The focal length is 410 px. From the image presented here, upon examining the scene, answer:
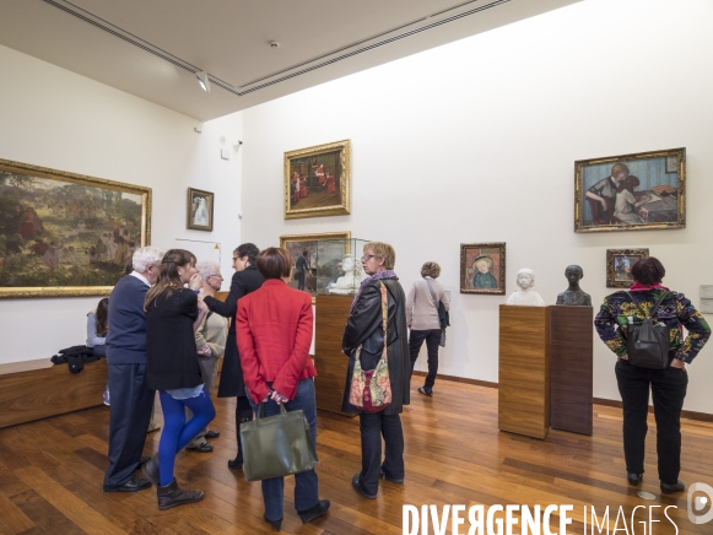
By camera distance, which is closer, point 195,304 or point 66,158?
point 195,304

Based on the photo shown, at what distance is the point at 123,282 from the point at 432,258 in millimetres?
5005

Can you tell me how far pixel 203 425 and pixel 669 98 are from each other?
21.5 feet

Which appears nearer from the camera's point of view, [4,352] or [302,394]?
[302,394]

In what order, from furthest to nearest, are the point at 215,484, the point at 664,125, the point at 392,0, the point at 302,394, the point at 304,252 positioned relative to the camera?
1. the point at 304,252
2. the point at 664,125
3. the point at 392,0
4. the point at 215,484
5. the point at 302,394

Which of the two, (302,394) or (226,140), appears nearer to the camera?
(302,394)

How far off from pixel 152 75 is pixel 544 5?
17.8 ft

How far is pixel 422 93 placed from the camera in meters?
7.18

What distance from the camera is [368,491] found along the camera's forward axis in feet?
9.94

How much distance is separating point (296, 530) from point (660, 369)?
289cm

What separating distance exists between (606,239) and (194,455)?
18.6 feet

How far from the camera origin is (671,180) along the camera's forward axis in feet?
17.0

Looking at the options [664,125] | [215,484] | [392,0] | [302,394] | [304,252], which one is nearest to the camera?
[302,394]

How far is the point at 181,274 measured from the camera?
2.78 meters

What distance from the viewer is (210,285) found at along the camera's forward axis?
340cm

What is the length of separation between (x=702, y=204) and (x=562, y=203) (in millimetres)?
1550

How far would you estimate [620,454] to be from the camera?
12.9 feet

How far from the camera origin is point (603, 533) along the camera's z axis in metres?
2.68

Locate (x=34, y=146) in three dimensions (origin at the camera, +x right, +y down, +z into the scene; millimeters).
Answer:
(-4554, -1712, 5710)

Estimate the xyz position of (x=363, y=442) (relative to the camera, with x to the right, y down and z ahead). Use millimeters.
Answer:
(55, 1318, 3065)

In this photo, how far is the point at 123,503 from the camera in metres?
2.94

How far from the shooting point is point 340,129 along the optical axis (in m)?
8.11

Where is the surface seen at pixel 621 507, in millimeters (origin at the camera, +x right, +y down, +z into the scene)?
(1929, 1746, 2975)
